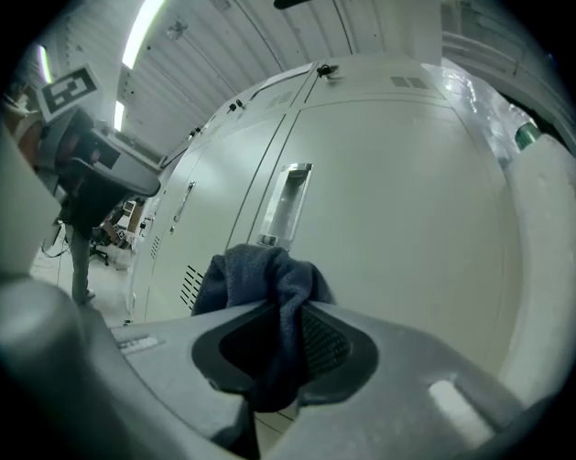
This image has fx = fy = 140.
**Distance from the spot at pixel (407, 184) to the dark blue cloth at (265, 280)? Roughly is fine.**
0.15 metres

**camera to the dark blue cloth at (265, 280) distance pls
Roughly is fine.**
0.11 metres

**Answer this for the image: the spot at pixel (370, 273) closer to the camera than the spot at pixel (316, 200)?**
yes

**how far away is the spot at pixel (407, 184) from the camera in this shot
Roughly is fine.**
0.10 metres

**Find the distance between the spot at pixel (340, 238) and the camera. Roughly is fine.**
0.11 metres

